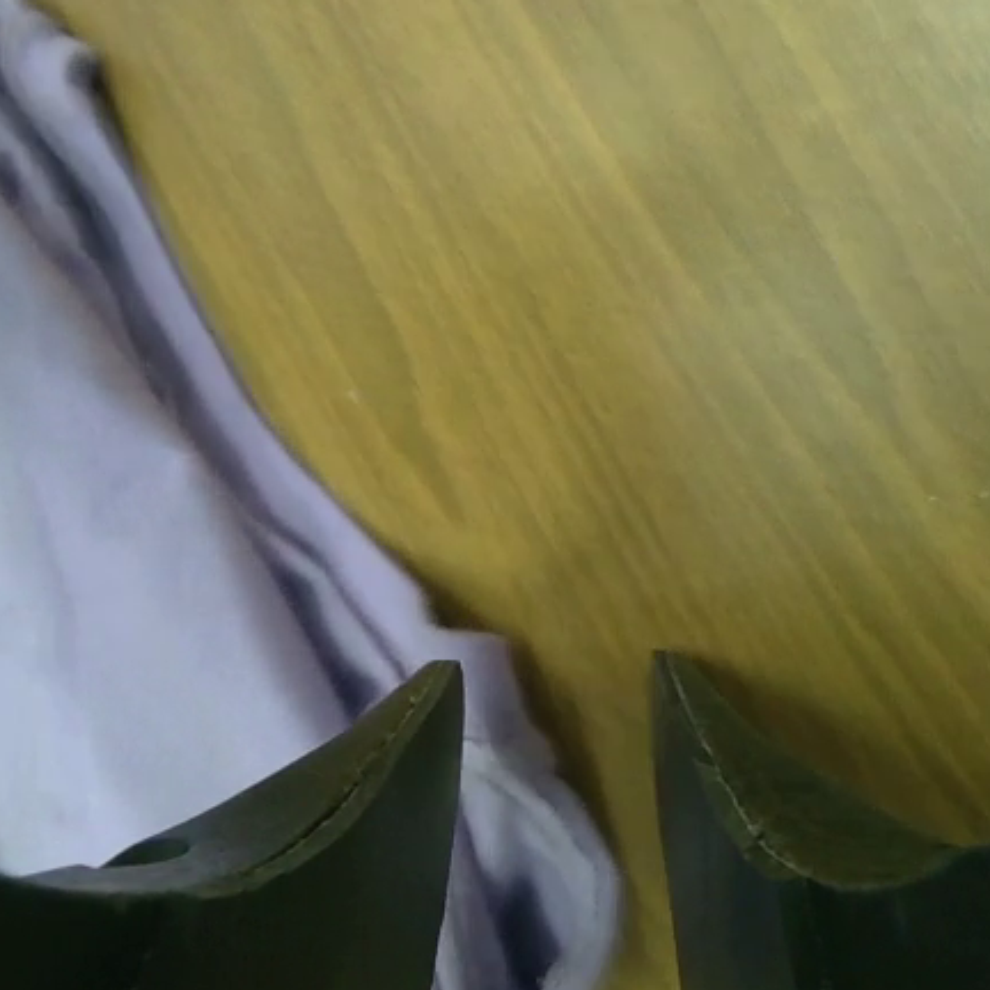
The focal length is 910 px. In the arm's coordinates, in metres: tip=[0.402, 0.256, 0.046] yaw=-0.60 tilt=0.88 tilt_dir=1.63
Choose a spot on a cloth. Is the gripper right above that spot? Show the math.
Cloth: pixel (140, 613)
Where the gripper would land: (606, 651)
Gap right in the picture ≈ -0.110 m
Gap up in the picture ≈ -0.005 m (measured in the arm's xy plane; from this camera angle, the point appears above the landing spot)
Picture right, in the arm's axes = (cos(yaw), sin(yaw)) = (cos(-0.60), sin(-0.60)) = (0.825, -0.565)
Picture up, in the arm's axes = (-sin(yaw), cos(yaw)) = (0.565, 0.825)
Move = gap right × picture right + gap up × picture up = -0.110 × (0.825, -0.565) + (-0.005) × (0.565, 0.825) = (-0.094, 0.058) m
New position = tip + move = (0.402, 0.256) + (-0.094, 0.058) = (0.308, 0.314) m
Length of the move = √((-0.094)² + 0.058²) = 0.110 m
Lined up (within 0.02 m)? 0.110 ≥ 0.02, so no
